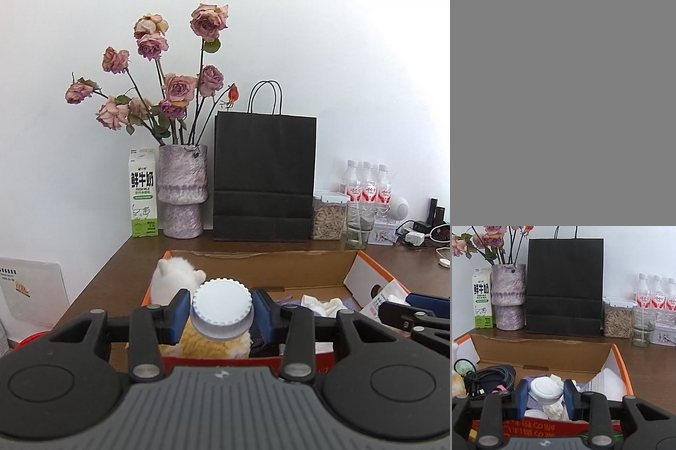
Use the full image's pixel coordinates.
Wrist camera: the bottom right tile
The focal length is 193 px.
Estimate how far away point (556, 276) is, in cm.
60.7
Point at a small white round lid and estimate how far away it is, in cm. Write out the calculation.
Position in the image: (545, 388)
Opposite edges: (536, 401), (553, 380)
Size in the image = √((553 - 536)² + (401 - 380)²) = 27 px
Real size ≈ 2.0 cm
Distance = focal length × real size / size in the image = 193 × 2.0 / 27 = 14.3 cm
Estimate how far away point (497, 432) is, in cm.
6.1
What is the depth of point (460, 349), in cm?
38.8
